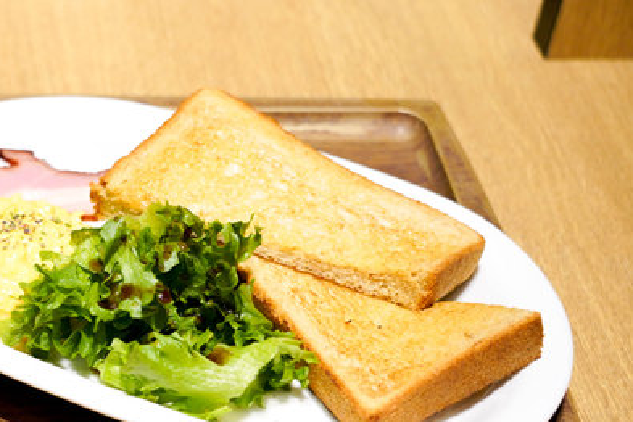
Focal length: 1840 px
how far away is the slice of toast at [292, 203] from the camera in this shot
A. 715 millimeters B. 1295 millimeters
A

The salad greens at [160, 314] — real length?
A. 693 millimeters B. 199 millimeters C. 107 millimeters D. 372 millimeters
C

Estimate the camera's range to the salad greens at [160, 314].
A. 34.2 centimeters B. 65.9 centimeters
B

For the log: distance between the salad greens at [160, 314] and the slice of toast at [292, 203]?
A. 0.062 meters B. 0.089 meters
B

